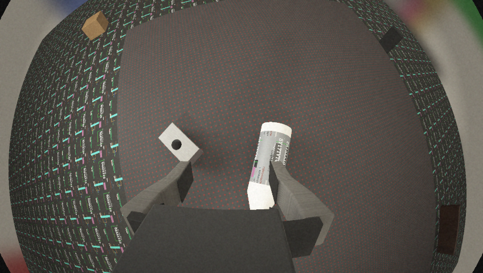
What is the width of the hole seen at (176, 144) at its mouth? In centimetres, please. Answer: 2
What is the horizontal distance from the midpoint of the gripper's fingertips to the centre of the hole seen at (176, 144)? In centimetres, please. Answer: 11
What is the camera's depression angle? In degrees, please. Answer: 76
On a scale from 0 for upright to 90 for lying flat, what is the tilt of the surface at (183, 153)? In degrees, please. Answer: 90
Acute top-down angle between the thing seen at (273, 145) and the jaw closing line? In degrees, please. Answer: 76
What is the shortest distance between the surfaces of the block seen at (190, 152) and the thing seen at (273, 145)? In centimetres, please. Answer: 9
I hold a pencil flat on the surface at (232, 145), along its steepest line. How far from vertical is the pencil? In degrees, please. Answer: 90
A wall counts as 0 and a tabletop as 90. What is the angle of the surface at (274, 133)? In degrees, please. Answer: 74
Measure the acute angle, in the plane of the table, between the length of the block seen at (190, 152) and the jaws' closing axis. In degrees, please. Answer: 41
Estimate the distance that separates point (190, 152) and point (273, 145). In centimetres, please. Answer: 13
